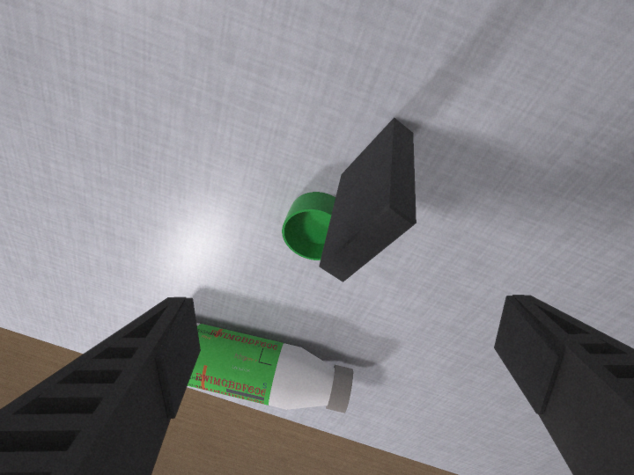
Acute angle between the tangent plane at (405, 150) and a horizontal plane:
90 degrees
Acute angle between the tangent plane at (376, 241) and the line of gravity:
90 degrees
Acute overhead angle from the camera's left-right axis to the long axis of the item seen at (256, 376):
8 degrees
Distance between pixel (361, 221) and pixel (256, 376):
0.169 meters
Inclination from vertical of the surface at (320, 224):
90 degrees
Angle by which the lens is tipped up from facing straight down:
41 degrees
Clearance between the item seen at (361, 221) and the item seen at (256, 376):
0.133 meters
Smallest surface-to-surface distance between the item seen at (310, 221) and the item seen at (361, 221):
0.012 meters
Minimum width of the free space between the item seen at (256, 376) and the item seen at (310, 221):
0.091 meters
